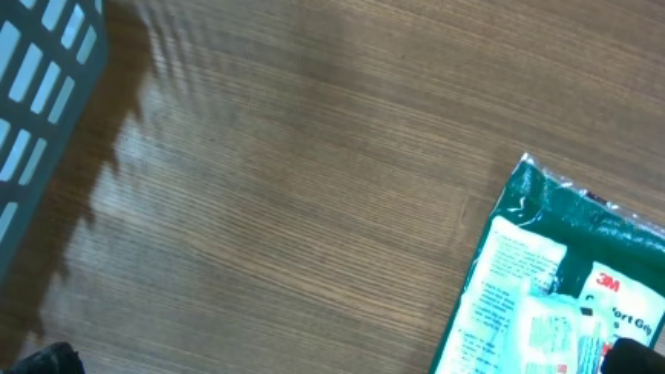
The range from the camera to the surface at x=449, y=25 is 34.7 cm.
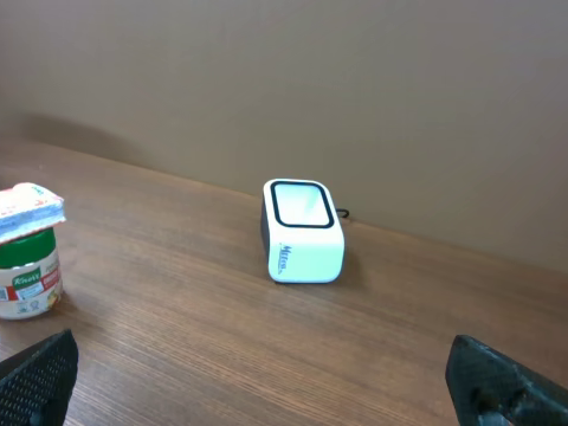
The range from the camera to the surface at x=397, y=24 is 52.1 cm.
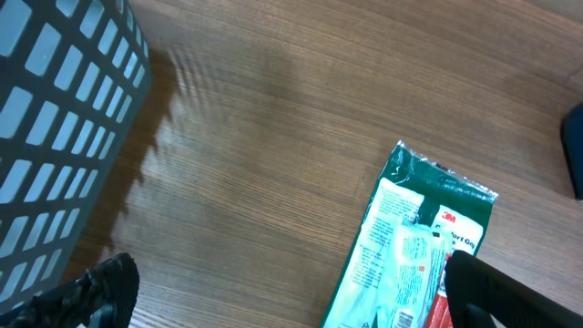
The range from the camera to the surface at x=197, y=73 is 33.0 cm.
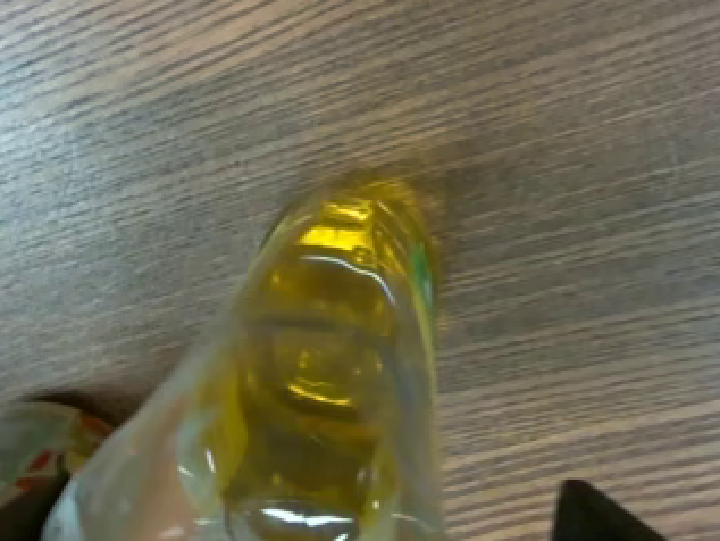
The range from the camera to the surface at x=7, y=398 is 21.3 cm.
